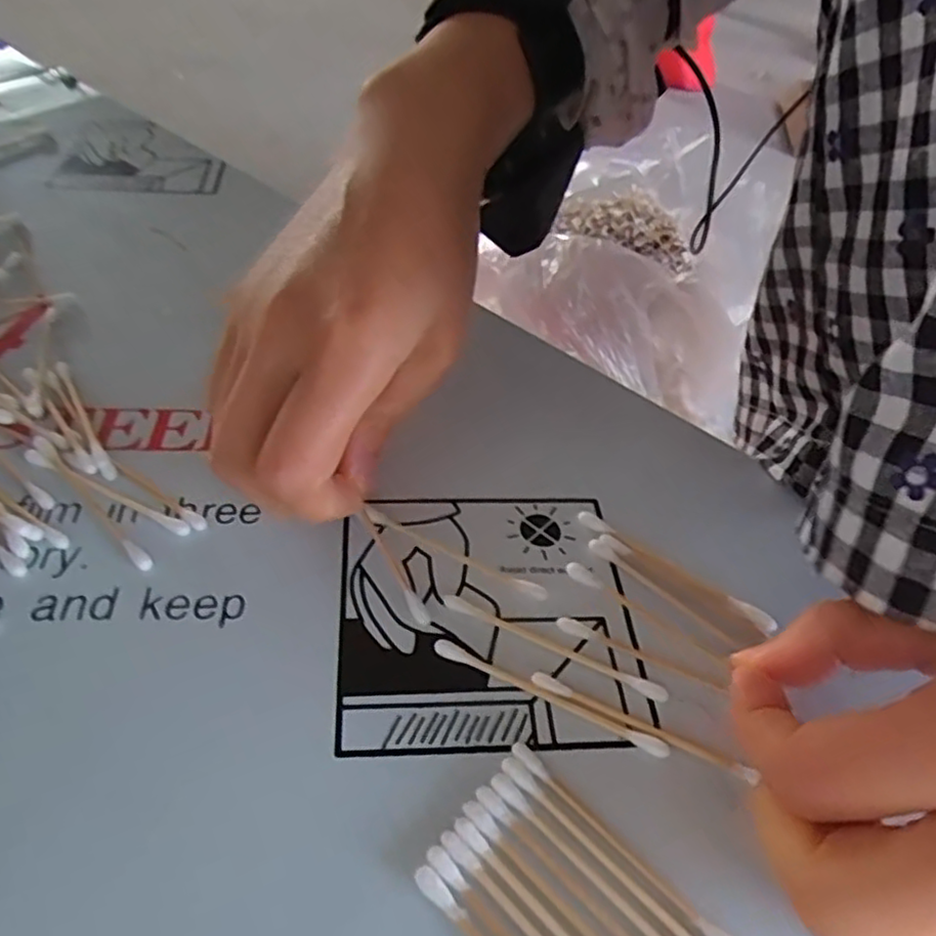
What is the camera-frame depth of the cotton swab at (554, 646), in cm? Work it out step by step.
Edge pixels: (445, 596), (668, 698)
Actual size across the view ≈ 7.5 cm
Size in pixels = √((668 - 445)² + (698 - 596)²) = 245 px
Focal length ≈ 680 px
Depth = focal length × actual size / size in pixels = 680 × 7.5 / 245 = 20.8 cm
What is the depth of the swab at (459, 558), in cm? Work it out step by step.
Edge pixels: (364, 511), (546, 597)
Actual size across the view ≈ 6.8 cm
Size in pixels = √((546 - 364)² + (597 - 511)²) = 201 px
Depth = focal length × actual size / size in pixels = 680 × 6.8 / 201 = 23.0 cm
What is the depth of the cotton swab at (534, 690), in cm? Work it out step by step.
Edge pixels: (434, 643), (669, 754)
Actual size across the view ≈ 7.6 cm
Size in pixels = √((669 - 434)² + (754 - 643)²) = 260 px
Depth = focal length × actual size / size in pixels = 680 × 7.6 / 260 = 19.9 cm
